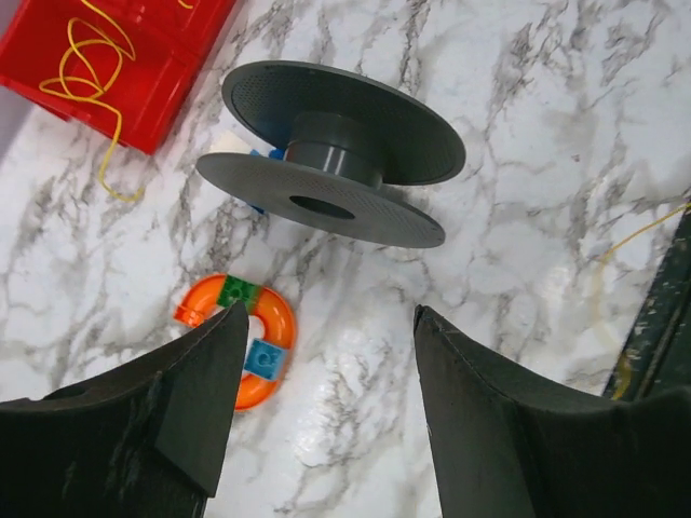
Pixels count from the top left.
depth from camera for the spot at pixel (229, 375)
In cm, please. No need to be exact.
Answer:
approx. 13 cm
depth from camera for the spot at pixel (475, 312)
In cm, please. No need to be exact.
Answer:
approx. 41 cm
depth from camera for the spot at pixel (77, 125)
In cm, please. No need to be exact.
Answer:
approx. 50 cm
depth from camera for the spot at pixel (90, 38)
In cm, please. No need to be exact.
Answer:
approx. 49 cm
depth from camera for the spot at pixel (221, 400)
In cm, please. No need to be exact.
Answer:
approx. 12 cm
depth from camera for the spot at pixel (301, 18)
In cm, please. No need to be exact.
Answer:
approx. 48 cm
